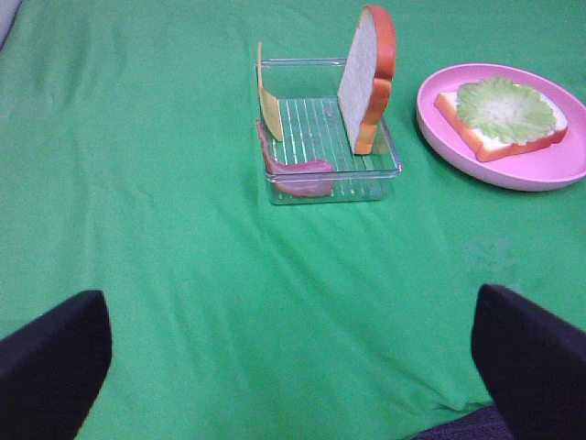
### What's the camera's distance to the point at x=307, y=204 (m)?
That's 0.459 meters.

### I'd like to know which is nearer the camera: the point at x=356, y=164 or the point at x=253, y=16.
That would be the point at x=356, y=164.

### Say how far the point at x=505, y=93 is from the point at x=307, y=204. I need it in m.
Best guess: 0.288 meters.

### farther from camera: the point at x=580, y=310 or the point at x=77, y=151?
The point at x=77, y=151 is the more distant one.

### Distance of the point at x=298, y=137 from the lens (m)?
Looks like 0.525 meters.

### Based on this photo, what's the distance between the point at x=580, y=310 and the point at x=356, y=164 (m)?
Around 0.248 meters.

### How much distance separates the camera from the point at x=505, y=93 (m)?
I'd estimate 0.546 meters.

